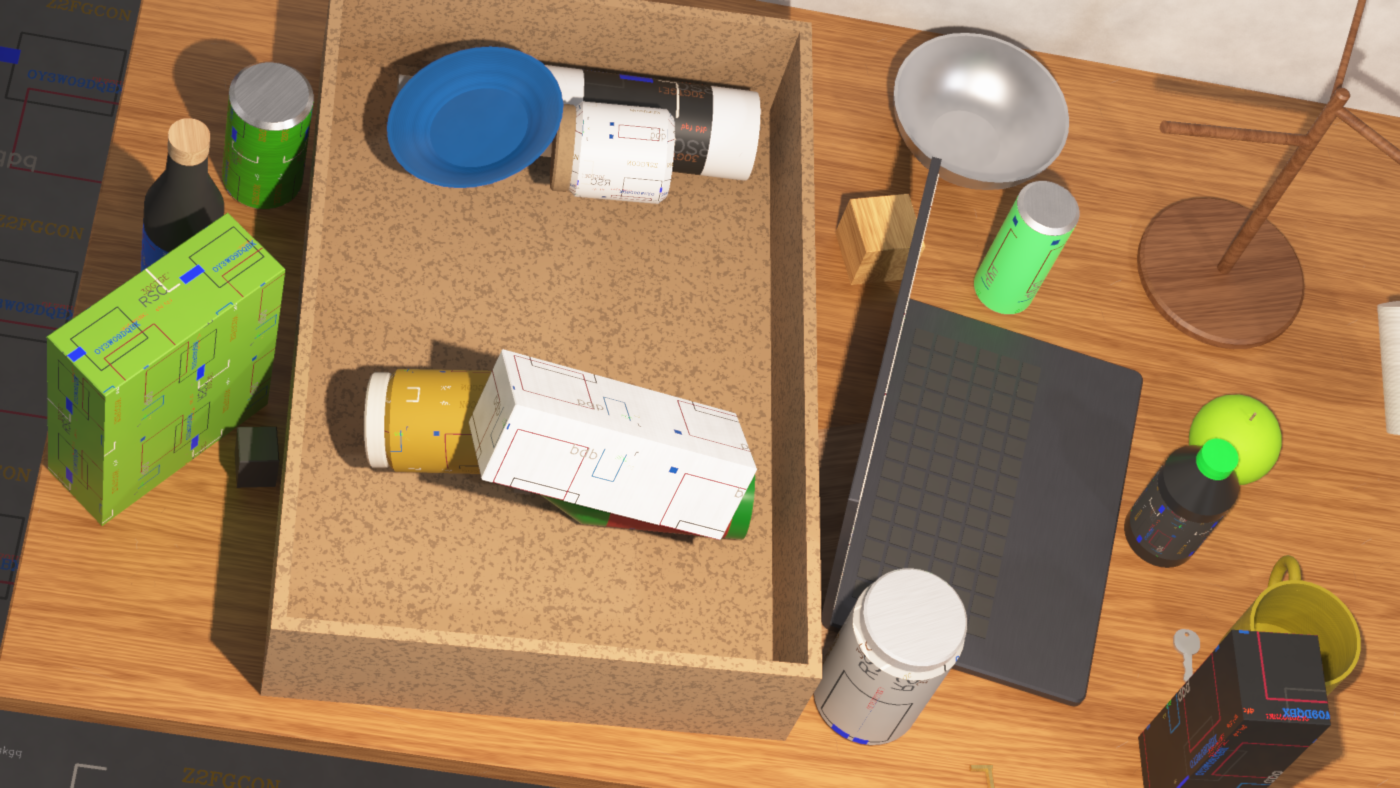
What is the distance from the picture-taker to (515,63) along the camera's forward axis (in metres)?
2.240

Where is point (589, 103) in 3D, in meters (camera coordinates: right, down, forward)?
(-0.090, -0.236, 2.216)

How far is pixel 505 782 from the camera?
2.929 metres

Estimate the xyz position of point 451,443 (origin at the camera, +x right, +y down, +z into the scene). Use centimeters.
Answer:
(-18.7, 3.7, 204.9)

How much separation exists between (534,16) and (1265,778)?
0.854 metres

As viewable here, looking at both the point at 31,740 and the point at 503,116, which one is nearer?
the point at 503,116

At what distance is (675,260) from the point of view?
228.9 centimetres

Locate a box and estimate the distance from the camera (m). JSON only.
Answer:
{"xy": [1239, 715], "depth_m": 1.956}

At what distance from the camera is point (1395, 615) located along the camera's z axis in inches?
89.03

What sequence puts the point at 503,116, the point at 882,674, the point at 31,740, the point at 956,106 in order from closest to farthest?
the point at 882,674 → the point at 503,116 → the point at 956,106 → the point at 31,740

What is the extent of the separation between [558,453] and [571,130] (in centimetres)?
33.9

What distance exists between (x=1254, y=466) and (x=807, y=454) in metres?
0.407

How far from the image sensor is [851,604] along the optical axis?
2.150 meters

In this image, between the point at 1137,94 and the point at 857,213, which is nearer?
the point at 857,213

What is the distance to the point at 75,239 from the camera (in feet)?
10.343

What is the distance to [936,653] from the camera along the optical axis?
78.18 inches

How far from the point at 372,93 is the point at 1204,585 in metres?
0.808

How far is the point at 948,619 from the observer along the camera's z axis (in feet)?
6.567
